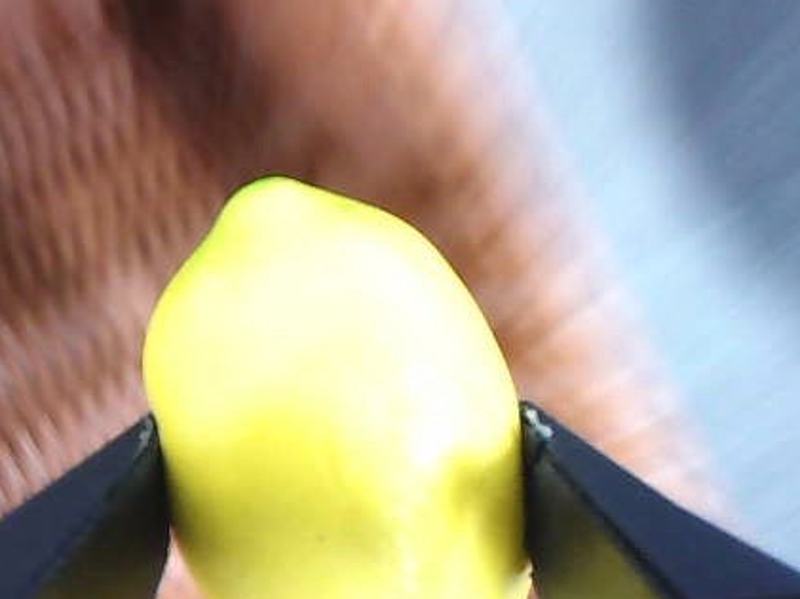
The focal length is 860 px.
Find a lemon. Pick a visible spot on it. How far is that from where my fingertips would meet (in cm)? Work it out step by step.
Where the fingertips would meet: pixel (344, 434), depth ≈ 13.3 cm
Lemon: pixel (327, 383), depth ≈ 10.6 cm
Ahead = object depth − fingertip depth = 10.6 − 13.3 = -2.7 cm
Right of the fingertips ≈ -0.2 cm
Down from the fingertips ≈ -1.2 cm
Straight-line distance = √(ahead² + right² + down²) = √((-2.7)² + (-0.2)² + (-1.2)²) = 3.0 cm
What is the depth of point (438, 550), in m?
0.104
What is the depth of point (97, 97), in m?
0.209
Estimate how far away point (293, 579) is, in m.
0.106
